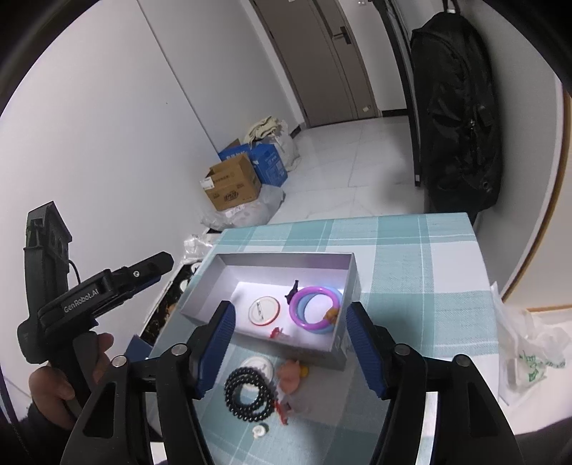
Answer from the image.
Input: quick check: pixel (316, 382) or pixel (233, 83) closer to cam?
Output: Pixel (316, 382)
Input: Compared with pixel (213, 194), is pixel (268, 390) closer to the camera?
Output: Yes
Input: I'm wondering how far pixel (233, 83) is from the pink figurine located at (291, 376). Use mm.
Output: Roughly 1865 mm
Input: Report the point-to-point distance between pixel (316, 382) and pixel (322, 162). Use mm.
Output: Roughly 1544 mm
Input: Say the depth of the pink figurine located at (291, 376). Use mm.
Output: Roughly 180 mm
Input: Which one's nearer, pixel (322, 162) or pixel (199, 190)?
Output: Pixel (199, 190)
Input: Find the depth of pixel (166, 249). Use mm.
Output: Roughly 1002 mm
